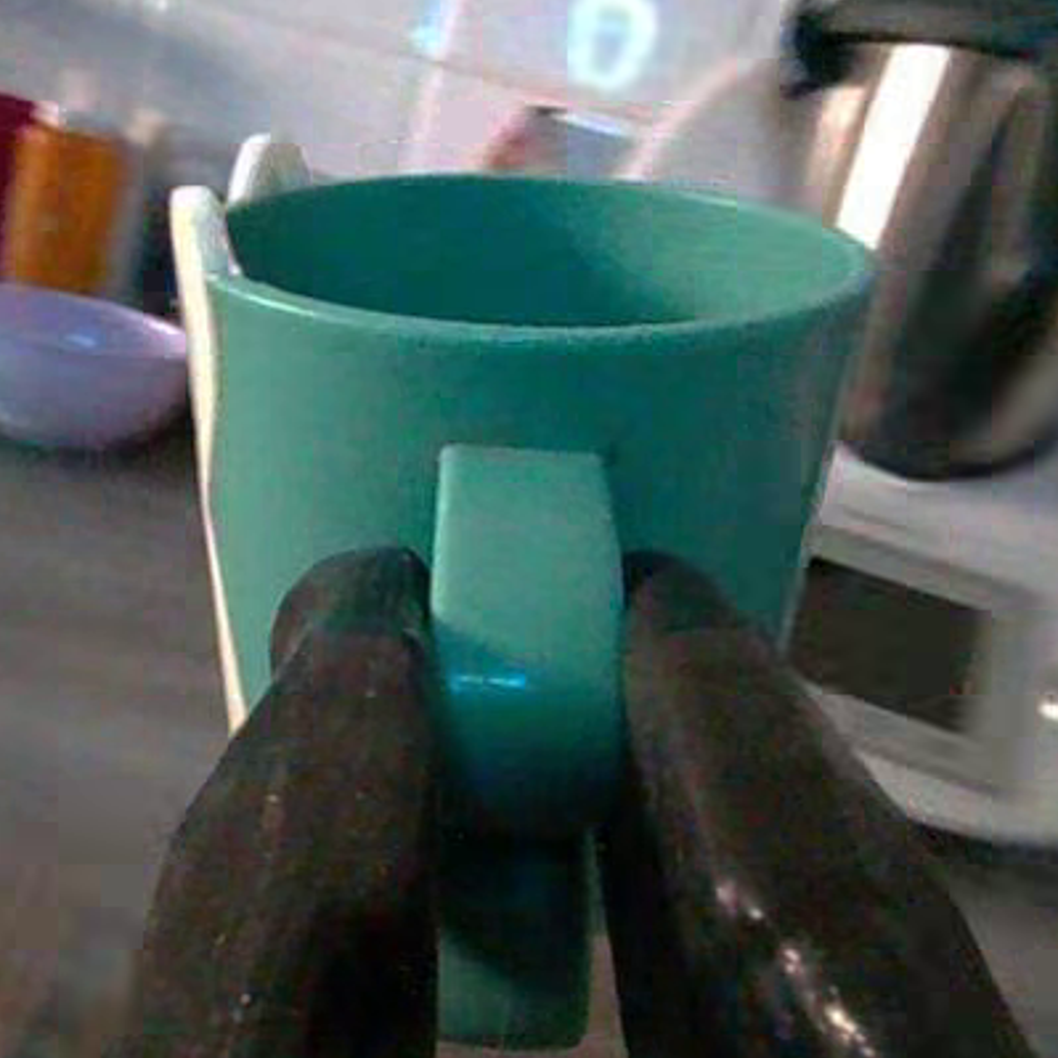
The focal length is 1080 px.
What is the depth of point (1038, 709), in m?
0.390
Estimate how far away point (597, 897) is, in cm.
8.2
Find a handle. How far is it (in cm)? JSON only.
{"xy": [523, 521], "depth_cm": 8.6}
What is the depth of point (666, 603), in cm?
7.9
